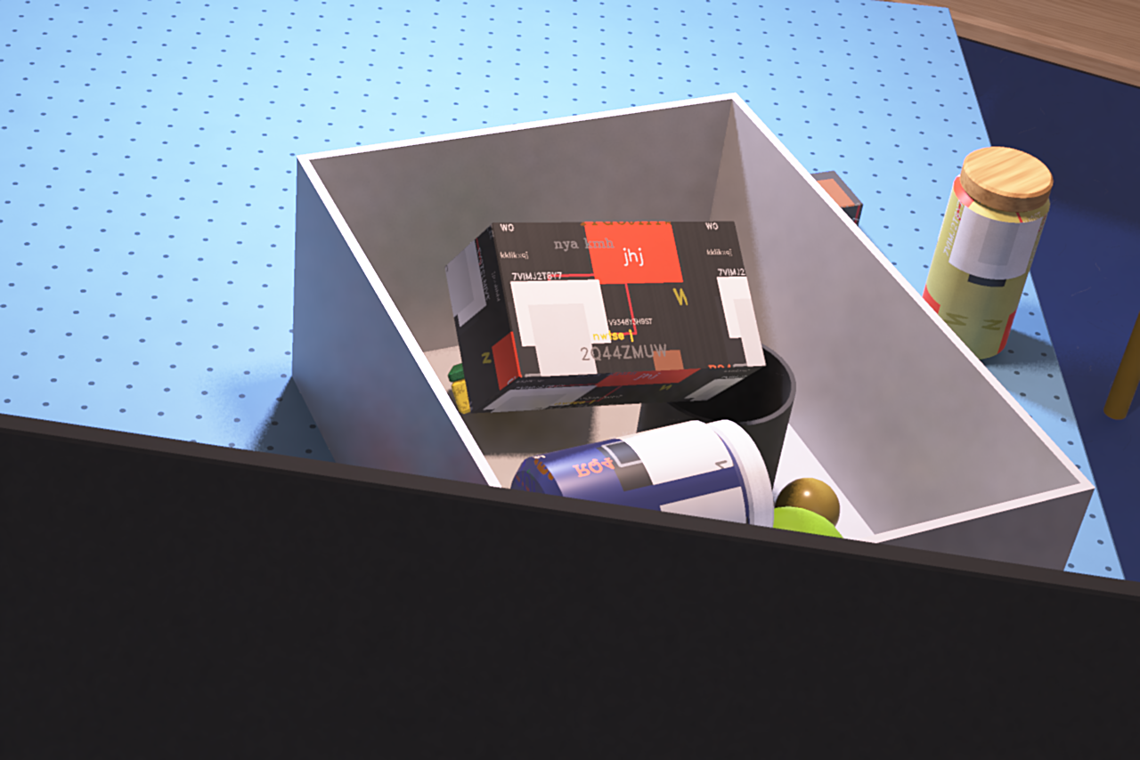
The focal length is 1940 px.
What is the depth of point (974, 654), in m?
0.568
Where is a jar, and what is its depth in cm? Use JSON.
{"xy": [988, 246], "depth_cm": 129.4}
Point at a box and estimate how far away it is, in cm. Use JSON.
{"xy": [601, 314], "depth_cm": 104.9}
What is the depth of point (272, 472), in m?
0.550
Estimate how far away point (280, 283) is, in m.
1.344
